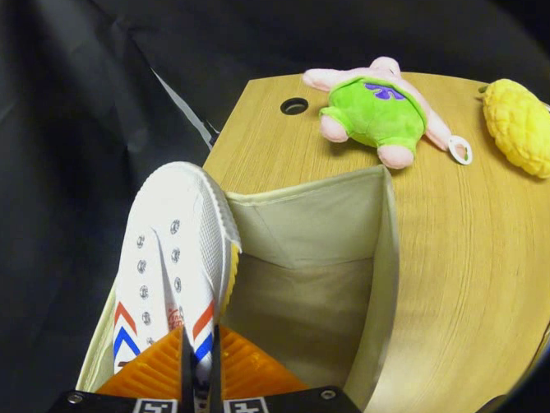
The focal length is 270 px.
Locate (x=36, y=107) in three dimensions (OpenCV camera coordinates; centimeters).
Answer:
(-56.0, -30.2, 42.8)

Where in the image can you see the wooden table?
(481, 262)

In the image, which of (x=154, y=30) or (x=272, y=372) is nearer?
(x=272, y=372)

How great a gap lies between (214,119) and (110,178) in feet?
1.65

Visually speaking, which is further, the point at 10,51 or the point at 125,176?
the point at 125,176

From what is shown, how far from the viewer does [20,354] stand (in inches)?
14.59

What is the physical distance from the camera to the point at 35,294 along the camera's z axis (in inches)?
17.99

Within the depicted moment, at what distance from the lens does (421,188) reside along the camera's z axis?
0.35 m

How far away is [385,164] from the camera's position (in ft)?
1.14

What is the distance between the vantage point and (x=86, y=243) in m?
0.62

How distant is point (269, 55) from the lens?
0.71 meters

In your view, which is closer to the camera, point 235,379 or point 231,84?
point 235,379

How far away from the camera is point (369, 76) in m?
0.34

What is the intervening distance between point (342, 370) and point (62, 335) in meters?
0.78

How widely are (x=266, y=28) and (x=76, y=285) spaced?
1.02 m

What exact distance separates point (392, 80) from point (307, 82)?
14.0cm

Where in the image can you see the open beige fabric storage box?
[381, 270]

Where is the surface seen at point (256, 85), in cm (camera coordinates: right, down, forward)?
(-3.1, -36.2, 64.8)

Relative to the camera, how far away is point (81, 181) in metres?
0.59
